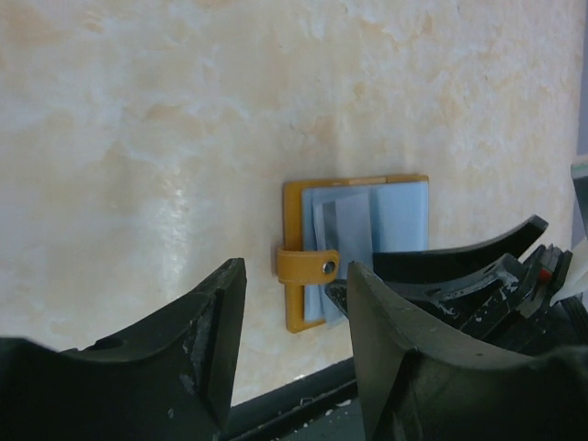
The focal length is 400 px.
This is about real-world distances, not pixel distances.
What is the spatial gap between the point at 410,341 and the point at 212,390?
0.05 meters

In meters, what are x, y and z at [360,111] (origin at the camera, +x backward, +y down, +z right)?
(-0.302, -0.083, 0.051)

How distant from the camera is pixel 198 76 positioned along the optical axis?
0.22 metres

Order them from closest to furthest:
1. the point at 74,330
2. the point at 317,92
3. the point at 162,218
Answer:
the point at 74,330, the point at 162,218, the point at 317,92

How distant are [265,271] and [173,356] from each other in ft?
0.63

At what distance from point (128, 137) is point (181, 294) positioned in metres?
0.09

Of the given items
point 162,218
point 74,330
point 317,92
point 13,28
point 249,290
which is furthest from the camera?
point 317,92

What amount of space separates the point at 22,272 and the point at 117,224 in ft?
0.15

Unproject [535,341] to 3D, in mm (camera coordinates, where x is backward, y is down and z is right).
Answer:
(-196, 60, 120)

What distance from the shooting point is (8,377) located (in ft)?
0.10

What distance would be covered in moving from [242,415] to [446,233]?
258 millimetres

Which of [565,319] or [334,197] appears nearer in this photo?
[565,319]

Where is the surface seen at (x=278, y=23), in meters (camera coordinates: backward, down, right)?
(-0.248, -0.124, -0.010)

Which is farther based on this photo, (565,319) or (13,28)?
(565,319)

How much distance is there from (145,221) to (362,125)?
0.18m

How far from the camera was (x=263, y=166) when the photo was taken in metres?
0.25

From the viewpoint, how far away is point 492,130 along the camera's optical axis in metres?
0.44

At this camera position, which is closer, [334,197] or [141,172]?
[141,172]

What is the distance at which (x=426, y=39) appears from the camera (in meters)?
0.35

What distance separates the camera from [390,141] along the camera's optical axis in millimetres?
328

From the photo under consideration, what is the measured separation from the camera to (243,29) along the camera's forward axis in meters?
0.23

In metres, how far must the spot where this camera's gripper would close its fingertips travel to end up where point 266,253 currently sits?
0.11

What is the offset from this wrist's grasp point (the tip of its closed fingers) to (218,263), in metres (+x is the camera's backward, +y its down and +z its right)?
(-0.086, 0.006, -0.045)

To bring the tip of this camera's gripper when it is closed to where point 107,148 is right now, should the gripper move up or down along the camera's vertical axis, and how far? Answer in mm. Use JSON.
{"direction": "up", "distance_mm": 54}

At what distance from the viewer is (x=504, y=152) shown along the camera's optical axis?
46.4cm

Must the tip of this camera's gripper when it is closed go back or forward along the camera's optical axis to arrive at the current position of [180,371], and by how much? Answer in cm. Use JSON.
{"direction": "back", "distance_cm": 8.3}

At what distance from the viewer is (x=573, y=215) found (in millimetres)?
640
